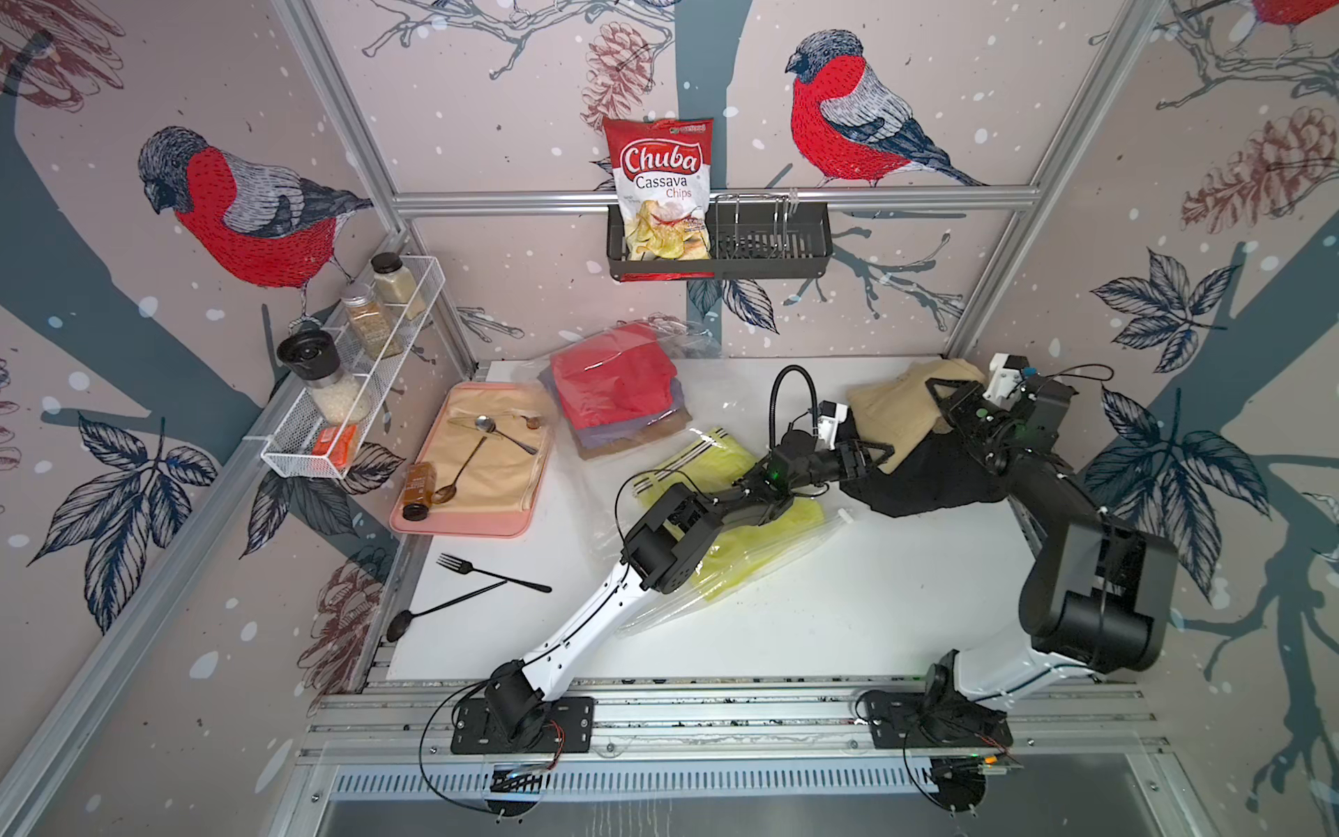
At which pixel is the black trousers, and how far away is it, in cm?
(938, 474), 95.6 cm
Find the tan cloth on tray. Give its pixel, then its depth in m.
(491, 444), 1.078 m
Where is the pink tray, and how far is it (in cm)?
(481, 471), 103.3 cm
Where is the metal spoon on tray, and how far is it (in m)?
(489, 427), 1.095 m
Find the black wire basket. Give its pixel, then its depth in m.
(754, 236), 1.094 m
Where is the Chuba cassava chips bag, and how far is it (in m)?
(663, 186), 0.838 m
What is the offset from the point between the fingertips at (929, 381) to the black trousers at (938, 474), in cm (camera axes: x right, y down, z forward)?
4.8, 17.2, 6.4
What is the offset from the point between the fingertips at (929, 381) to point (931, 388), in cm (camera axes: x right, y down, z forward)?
-0.7, 1.3, -2.1
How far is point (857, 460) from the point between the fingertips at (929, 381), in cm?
19.1
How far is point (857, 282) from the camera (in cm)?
114.1
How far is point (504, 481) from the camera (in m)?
1.02
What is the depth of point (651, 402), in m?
1.04
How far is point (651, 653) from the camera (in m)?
0.81
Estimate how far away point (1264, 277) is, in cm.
59.4
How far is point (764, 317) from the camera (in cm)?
121.3
